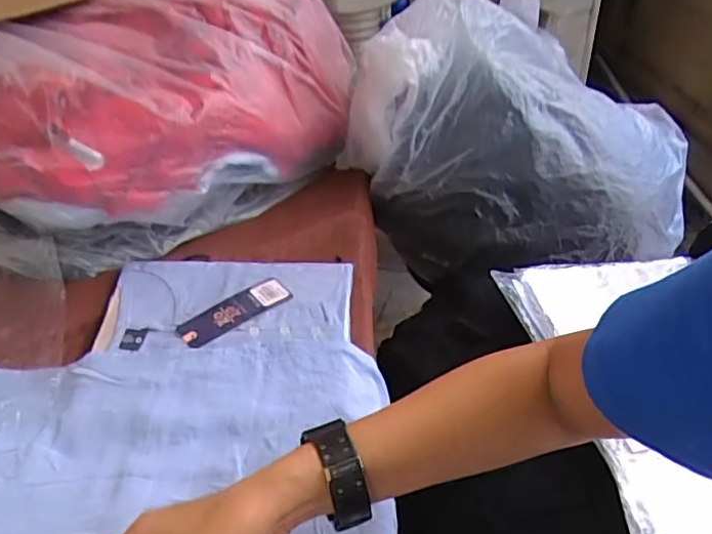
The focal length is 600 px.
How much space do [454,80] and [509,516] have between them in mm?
518

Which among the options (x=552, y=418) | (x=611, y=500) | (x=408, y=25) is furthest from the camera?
(x=408, y=25)

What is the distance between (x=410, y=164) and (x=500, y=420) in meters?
0.452

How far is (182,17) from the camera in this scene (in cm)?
71.0

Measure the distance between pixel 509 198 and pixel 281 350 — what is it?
1.187 ft

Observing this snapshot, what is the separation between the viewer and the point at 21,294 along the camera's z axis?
2.136 ft

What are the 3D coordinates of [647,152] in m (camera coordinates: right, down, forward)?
(0.408, -0.160, 0.817)

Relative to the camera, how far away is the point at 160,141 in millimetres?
623

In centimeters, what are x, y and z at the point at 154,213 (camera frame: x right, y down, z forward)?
(-22.3, -5.9, 68.4)

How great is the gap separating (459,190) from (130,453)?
0.488 metres

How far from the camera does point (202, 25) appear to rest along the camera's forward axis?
700mm

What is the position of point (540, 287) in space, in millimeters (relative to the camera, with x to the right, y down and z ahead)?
(207, 23, 658)

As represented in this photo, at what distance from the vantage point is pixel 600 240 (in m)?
0.780

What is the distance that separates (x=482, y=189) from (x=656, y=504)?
0.453 meters

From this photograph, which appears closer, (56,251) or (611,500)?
(611,500)

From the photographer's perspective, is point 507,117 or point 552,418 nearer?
point 552,418

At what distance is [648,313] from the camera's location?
0.302 metres

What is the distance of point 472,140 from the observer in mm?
748

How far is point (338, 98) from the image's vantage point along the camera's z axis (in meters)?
0.822

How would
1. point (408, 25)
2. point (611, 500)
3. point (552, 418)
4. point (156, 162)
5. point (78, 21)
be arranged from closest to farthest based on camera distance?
point (552, 418) < point (611, 500) < point (156, 162) < point (78, 21) < point (408, 25)

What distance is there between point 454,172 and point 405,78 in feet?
0.427

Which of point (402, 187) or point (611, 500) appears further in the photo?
point (402, 187)

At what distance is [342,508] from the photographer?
15.33 inches
